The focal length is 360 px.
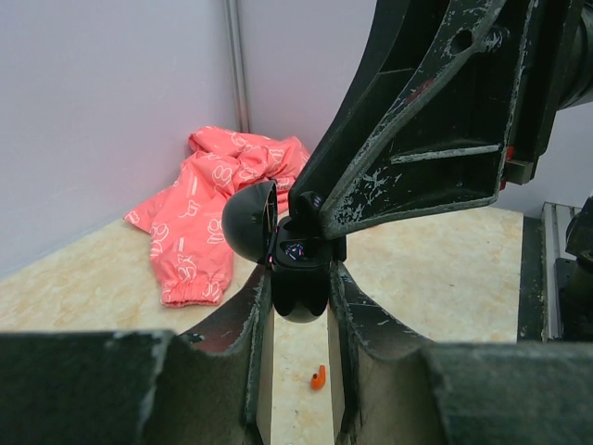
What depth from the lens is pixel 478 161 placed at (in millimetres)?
149

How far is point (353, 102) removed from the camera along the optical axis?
0.145 meters

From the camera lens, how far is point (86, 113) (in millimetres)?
623

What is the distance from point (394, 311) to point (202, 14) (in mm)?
732

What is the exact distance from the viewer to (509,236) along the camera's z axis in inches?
24.30

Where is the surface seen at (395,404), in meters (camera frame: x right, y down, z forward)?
(0.014, 0.026, 0.052)

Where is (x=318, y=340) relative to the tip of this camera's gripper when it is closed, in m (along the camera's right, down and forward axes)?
(0.019, 0.122, 0.285)

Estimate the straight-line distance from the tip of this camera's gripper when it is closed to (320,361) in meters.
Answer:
0.294

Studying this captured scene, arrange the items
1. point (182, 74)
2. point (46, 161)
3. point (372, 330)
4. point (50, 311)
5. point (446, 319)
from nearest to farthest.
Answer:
point (372, 330), point (446, 319), point (50, 311), point (46, 161), point (182, 74)

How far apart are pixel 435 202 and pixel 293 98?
78.8cm

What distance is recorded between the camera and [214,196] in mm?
679

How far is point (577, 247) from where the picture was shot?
409 millimetres

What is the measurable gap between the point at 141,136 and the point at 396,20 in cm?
69.4

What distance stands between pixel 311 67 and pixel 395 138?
0.759 metres

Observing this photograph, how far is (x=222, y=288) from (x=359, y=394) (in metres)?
0.459

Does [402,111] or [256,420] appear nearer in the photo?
[256,420]

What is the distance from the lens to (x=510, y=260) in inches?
22.03

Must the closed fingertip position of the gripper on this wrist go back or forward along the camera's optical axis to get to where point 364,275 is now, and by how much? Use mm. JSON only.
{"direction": "forward", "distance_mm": 389}

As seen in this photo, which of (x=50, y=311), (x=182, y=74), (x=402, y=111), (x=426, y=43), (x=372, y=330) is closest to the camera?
(x=372, y=330)

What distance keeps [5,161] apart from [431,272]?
0.661 metres

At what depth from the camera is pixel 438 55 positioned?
125mm

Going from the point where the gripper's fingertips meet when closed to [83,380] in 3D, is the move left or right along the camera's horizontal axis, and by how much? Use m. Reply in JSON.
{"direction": "left", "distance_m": 0.020}

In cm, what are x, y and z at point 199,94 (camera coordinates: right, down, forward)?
(-23.5, -29.8, 83.4)

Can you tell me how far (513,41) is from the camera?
4.92 inches

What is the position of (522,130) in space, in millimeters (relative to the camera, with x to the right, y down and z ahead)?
(91, -38, 148)

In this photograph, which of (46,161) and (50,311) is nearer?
(50,311)

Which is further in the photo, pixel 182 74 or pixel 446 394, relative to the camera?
pixel 182 74
